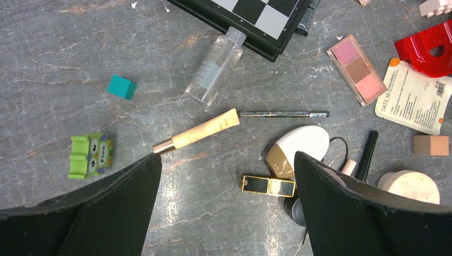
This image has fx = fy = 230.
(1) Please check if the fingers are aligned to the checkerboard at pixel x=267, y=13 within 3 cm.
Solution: Nope.
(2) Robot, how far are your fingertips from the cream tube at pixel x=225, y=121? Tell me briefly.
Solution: 17.8 cm in a straight line.
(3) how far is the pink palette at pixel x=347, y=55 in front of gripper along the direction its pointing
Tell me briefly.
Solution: 22.9 cm or so.
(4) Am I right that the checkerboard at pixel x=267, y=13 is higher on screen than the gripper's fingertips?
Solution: Yep.
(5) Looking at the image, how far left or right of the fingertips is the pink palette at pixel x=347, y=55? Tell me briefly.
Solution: Roughly 18.6 cm to the right.
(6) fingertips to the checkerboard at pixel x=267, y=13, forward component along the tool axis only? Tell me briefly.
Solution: Estimated 23.7 cm.
